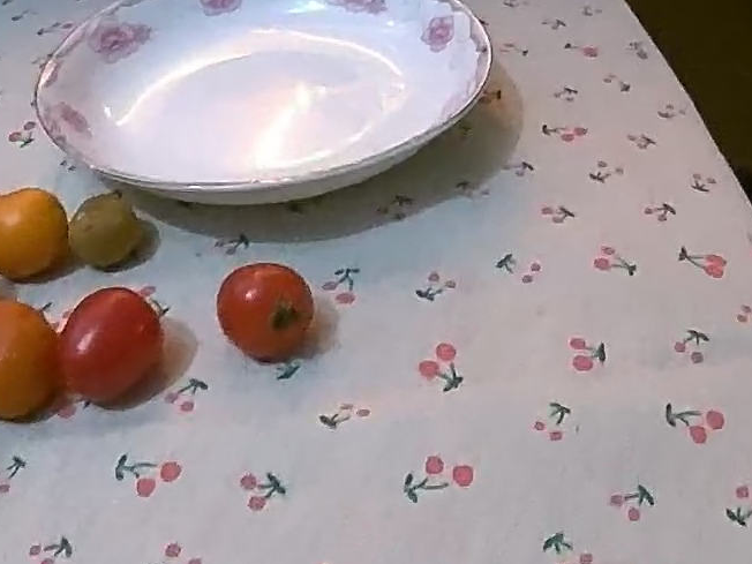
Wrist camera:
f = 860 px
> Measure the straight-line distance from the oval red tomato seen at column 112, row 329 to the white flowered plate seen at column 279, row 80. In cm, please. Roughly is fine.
About 17 cm, straight-line.
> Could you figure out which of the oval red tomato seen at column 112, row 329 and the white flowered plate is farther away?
The white flowered plate sits farther back.
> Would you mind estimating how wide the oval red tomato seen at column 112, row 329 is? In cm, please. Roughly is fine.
3 cm, roughly.
